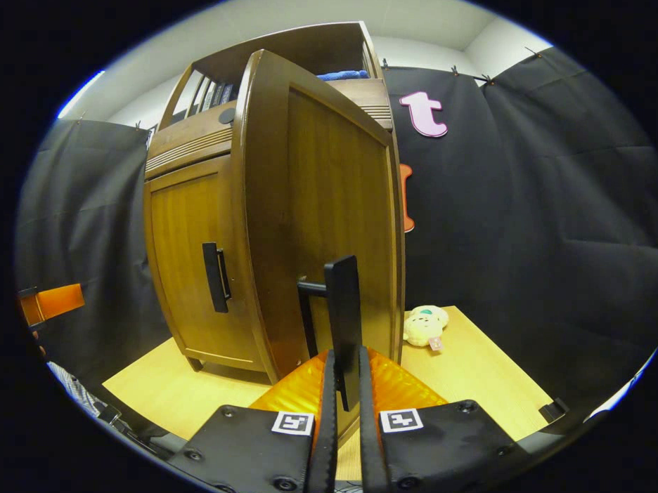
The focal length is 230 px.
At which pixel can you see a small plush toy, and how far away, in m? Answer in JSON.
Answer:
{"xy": [424, 326], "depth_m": 0.418}

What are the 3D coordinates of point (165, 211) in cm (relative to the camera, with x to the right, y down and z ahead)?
(-25.4, -6.3, 27.7)

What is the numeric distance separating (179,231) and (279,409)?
1.000 ft

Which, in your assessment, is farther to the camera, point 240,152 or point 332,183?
point 332,183

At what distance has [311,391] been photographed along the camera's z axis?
0.083 m

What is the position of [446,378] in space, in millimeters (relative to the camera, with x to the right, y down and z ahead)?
(197, 257, 282)

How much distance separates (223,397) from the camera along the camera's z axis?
0.870 feet

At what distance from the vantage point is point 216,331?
0.289m

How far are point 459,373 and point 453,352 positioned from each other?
80 mm

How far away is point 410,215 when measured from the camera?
2.370 ft

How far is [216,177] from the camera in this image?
26.0 centimetres

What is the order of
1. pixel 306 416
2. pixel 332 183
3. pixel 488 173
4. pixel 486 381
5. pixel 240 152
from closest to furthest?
pixel 306 416
pixel 240 152
pixel 332 183
pixel 486 381
pixel 488 173

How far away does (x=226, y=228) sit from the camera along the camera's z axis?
10.28 inches

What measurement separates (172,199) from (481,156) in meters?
0.940

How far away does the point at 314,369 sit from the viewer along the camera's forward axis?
0.105 meters

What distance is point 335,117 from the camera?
0.163 metres

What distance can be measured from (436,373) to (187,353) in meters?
0.456

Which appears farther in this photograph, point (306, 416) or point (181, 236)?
point (181, 236)
